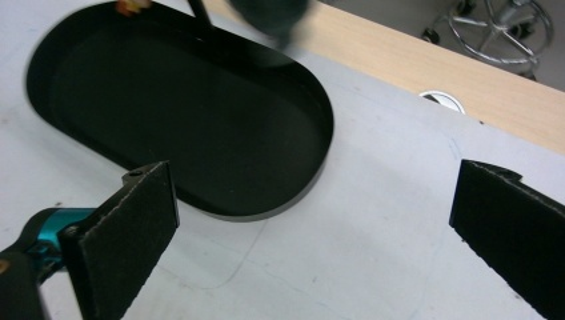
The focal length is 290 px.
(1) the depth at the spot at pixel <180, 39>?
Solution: Somewhere near 0.303m.
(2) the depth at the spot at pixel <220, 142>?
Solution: Somewhere near 0.263m.
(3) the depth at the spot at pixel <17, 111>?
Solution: Somewhere near 0.286m.
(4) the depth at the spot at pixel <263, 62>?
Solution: Somewhere near 0.275m.
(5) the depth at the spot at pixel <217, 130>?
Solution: Somewhere near 0.267m.
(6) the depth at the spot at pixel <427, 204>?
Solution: Somewhere near 0.237m.
